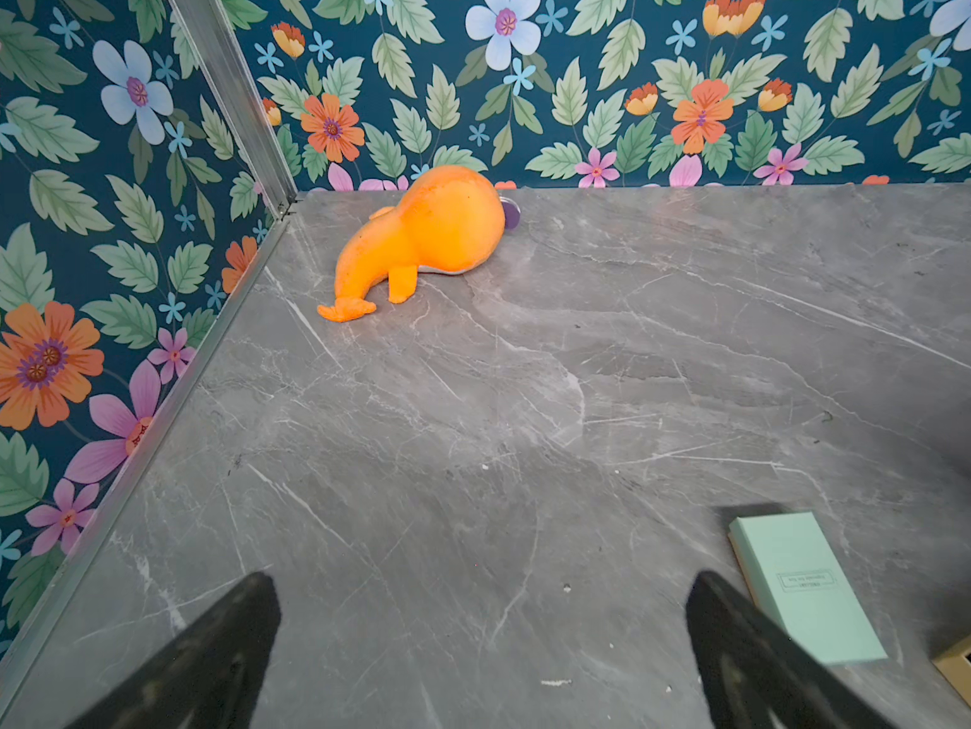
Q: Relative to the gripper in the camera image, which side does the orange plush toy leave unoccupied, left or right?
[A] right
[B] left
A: [A] right
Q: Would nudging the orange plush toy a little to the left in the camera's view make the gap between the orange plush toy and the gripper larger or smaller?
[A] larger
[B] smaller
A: [A] larger
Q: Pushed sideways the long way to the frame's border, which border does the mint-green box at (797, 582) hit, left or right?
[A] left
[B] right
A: [A] left
